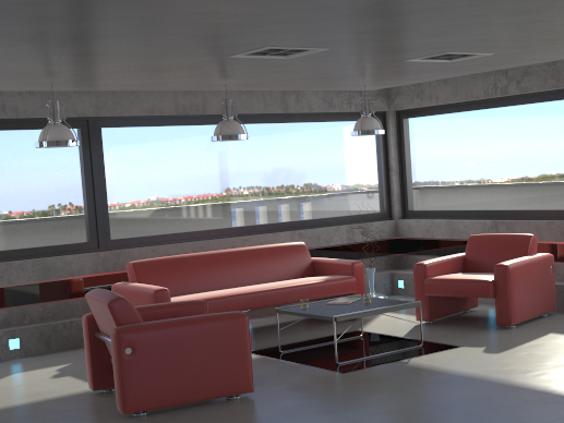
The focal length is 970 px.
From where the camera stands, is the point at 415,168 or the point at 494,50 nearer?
the point at 494,50

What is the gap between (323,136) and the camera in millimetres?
12771

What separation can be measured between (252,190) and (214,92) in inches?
51.9

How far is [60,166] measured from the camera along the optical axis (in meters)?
10.9

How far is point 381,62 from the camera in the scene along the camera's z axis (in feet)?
28.4

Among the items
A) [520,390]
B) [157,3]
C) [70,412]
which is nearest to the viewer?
[157,3]

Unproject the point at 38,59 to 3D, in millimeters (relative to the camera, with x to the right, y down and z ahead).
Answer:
(-1739, -1090, 7193)

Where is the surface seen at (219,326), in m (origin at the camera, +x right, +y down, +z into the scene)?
(-0.47, 0.87, 7.36)

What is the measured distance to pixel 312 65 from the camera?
8.63m

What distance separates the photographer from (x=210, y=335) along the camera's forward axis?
289 inches

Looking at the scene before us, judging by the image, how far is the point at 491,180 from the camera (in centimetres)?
1192

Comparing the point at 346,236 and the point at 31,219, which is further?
the point at 346,236

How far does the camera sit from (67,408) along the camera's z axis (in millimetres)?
7645

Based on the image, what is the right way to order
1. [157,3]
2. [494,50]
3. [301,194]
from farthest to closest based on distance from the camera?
1. [301,194]
2. [494,50]
3. [157,3]

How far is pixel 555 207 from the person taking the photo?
11.1 metres

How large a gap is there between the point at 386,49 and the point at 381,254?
5737 mm

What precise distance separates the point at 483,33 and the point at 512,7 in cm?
115

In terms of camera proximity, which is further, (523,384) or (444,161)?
(444,161)

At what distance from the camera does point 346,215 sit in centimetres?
1297

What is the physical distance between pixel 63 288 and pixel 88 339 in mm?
2832

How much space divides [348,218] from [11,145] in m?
4.49

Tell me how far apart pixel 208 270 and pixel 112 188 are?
152 centimetres

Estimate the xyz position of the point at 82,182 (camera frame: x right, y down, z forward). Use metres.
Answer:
(-2.20, -0.31, 10.99)
